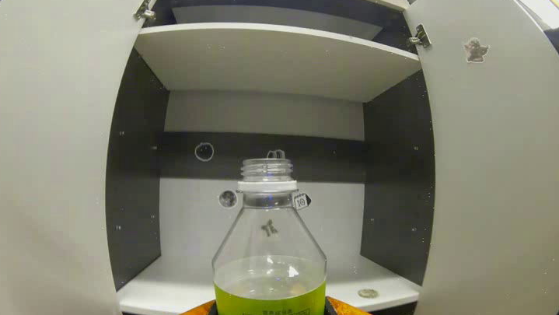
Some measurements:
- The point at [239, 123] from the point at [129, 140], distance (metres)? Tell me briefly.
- 0.260 m
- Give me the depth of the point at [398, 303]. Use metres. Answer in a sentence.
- I'd estimate 0.287 m.
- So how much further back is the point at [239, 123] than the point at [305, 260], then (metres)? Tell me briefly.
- Roughly 0.447 m farther from the camera.
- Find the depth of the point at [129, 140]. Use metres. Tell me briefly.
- Roughly 0.343 m.
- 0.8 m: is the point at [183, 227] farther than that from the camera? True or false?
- false
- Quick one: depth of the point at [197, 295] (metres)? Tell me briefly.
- About 0.311 m.
